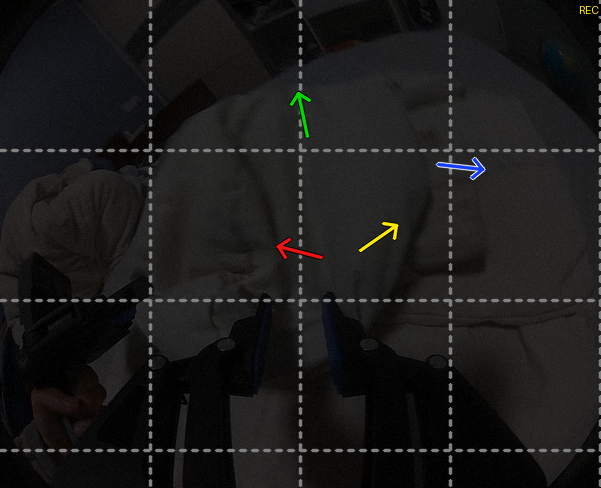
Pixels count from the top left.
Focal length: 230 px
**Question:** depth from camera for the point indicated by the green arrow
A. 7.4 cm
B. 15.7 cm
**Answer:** B

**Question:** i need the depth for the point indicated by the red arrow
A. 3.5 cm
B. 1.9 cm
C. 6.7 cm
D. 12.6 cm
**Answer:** D

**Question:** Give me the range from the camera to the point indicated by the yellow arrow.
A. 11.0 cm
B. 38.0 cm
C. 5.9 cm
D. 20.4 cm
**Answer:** A

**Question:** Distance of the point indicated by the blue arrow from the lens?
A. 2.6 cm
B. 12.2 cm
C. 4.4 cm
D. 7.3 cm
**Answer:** B

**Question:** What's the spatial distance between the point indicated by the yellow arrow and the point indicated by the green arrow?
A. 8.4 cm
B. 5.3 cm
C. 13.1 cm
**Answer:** C

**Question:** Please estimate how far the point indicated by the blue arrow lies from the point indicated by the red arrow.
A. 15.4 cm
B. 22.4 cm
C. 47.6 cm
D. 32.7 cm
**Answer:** A

